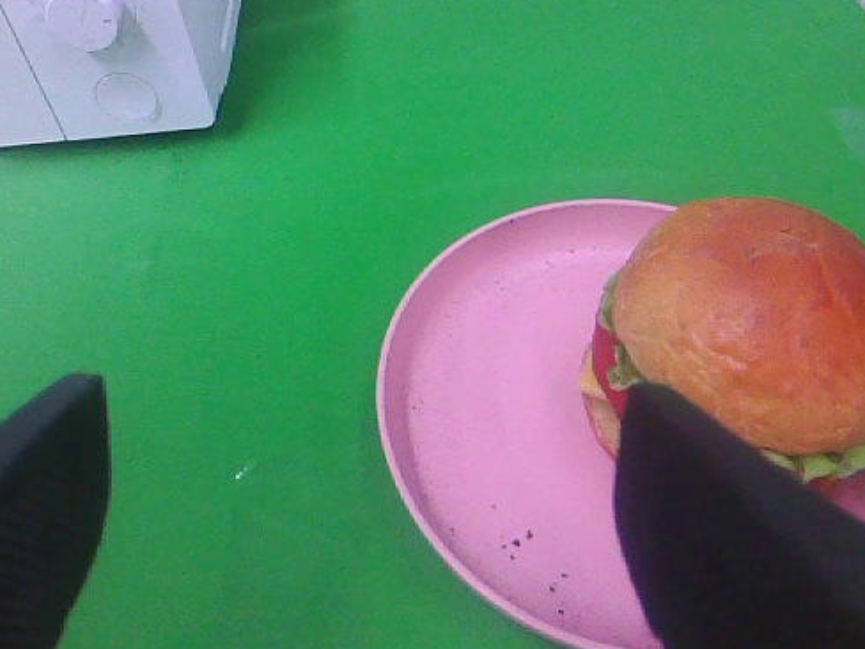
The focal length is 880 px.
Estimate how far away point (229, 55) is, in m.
0.564
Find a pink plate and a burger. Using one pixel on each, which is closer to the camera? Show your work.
Pink plate: at (483, 405), depth ≈ 40.3 cm
Burger: at (766, 323), depth ≈ 29.5 cm
Compare the depths: 29.5 < 40.3
Closer to the camera: burger
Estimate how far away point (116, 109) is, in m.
0.516
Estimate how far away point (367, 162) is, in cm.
51.9
